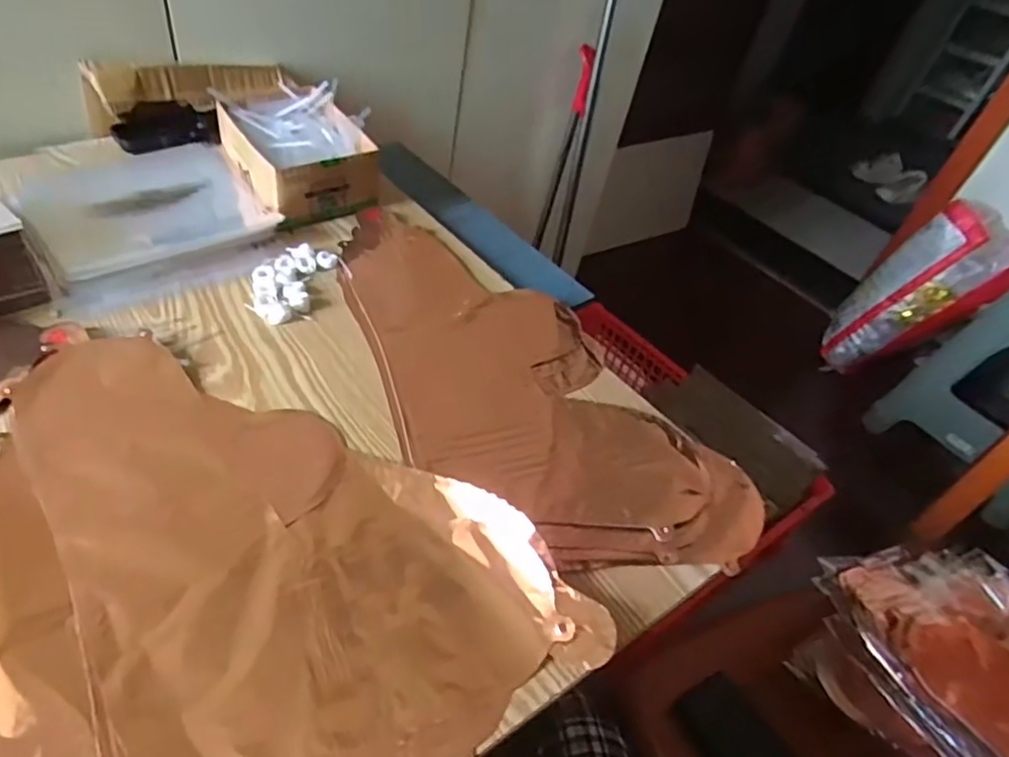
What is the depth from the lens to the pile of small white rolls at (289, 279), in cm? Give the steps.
Edge pixels: (253, 269), (336, 268)
Real span parallel to the image plane ≈ 8.1 cm
Apparent span = sqrt((336 - 253)^2 + (269 - 268)^2) = 83 px
Focal length ≈ 620 px
Depth = focal length * real span / apparent span = 620 * 8.1 / 83 = 60.5 cm
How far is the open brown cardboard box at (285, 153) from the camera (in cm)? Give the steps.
Edge pixels: (222, 148), (378, 148)
Real span parallel to the image plane ≈ 17.9 cm
Apparent span = 378 - 222 = 156 px
Depth = focal length * real span / apparent span = 620 * 17.9 / 156 = 71.1 cm
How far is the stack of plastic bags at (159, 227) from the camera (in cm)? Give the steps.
Edge pixels: (55, 276), (278, 215)
Real span parallel to the image plane ≈ 24.3 cm
Apparent span = sqrt((278 - 55)^2 + (276 - 215)^2) = 231 px
Depth = focal length * real span / apparent span = 620 * 24.3 / 231 = 65.2 cm
